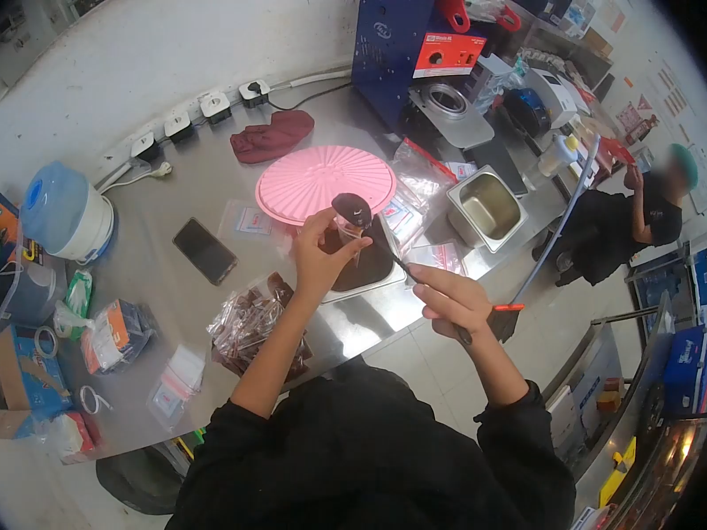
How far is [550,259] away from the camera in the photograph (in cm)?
160.4

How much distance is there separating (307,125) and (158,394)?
0.750 meters

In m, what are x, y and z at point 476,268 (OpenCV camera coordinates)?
(0.298, 0.008, 0.611)

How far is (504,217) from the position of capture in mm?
603

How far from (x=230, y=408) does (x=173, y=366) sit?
0.271 m

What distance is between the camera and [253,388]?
0.307 m

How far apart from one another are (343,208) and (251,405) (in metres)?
0.272

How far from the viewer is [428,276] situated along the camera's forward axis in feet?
0.800

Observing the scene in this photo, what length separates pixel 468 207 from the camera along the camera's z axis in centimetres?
62.6

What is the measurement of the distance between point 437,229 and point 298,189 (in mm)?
363

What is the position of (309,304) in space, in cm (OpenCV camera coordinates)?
(-5.5, 5.0, 34.0)

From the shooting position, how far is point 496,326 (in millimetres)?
1342

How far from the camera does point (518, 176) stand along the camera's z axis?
0.671 metres

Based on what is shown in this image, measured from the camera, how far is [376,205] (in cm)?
48.7

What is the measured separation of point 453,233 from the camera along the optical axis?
63.6cm

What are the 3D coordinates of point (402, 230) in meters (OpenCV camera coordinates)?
(0.101, -0.070, 0.550)
